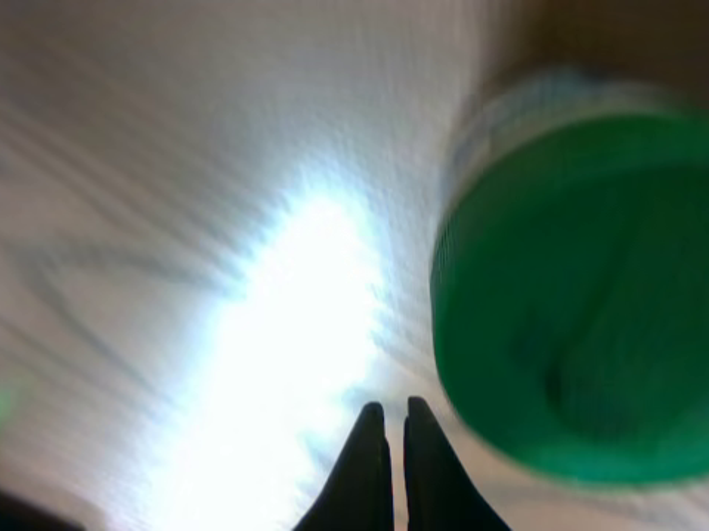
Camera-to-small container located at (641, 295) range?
About 7.0 cm.
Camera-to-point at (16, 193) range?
About 18.0 cm.
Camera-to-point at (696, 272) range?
About 6.8 cm.
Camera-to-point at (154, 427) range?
About 22.5 cm.
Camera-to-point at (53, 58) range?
About 15.4 cm.
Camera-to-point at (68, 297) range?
About 19.8 cm.
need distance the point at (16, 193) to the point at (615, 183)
Best guess: 19.6 cm.
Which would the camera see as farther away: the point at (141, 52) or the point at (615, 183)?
The point at (141, 52), by depth.
